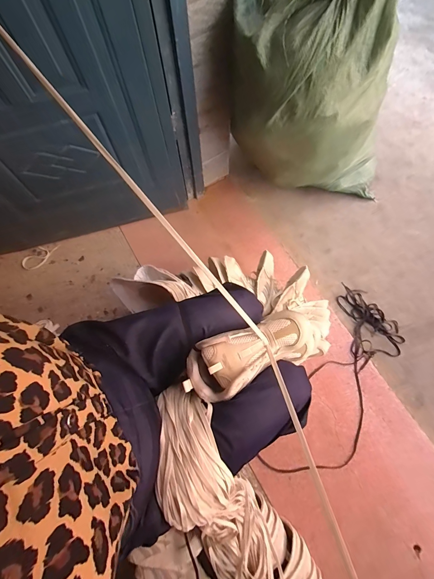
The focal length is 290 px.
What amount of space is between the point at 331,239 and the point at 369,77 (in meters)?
0.532

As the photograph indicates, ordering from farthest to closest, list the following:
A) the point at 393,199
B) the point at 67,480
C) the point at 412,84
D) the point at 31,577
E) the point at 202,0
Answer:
1. the point at 412,84
2. the point at 393,199
3. the point at 202,0
4. the point at 67,480
5. the point at 31,577

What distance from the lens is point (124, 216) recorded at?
104.1 cm

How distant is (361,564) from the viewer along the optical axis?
2.565 feet

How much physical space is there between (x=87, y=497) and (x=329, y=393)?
0.823 meters

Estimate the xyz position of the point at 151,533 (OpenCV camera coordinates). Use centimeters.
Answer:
(-9.9, 36.6, 42.7)

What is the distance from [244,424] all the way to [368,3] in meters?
0.781

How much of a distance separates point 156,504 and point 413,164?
1493 mm

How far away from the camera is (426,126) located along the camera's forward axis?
132.4 cm

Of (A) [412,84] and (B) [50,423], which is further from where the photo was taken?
(A) [412,84]

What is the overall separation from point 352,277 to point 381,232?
233mm

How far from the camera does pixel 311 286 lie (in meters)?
1.006

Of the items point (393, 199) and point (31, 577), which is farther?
point (393, 199)

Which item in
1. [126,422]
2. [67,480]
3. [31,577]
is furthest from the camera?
[126,422]

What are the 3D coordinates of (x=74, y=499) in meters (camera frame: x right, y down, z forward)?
(-0.107, 0.158, 0.214)

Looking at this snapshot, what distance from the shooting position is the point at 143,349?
1.600ft

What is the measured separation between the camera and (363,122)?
2.436 ft

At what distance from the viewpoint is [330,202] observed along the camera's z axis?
3.744 feet

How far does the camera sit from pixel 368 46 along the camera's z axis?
0.598m

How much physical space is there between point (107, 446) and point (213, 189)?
1003 mm

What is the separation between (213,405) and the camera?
0.463 meters

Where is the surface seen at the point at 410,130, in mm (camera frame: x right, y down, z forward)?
(865, -709, 1273)

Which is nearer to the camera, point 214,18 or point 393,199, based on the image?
point 214,18
